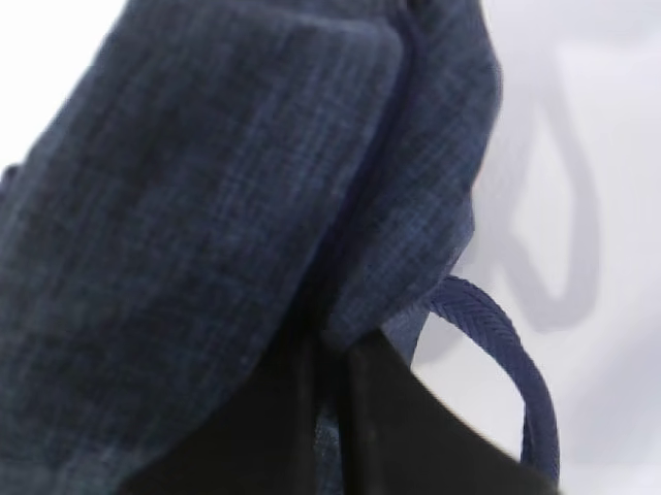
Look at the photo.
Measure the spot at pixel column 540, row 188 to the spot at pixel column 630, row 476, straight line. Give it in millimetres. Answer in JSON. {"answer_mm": 154}
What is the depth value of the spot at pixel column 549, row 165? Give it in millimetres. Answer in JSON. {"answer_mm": 269}
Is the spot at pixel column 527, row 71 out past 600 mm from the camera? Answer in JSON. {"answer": false}
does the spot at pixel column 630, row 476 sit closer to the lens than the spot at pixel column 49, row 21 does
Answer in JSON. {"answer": true}
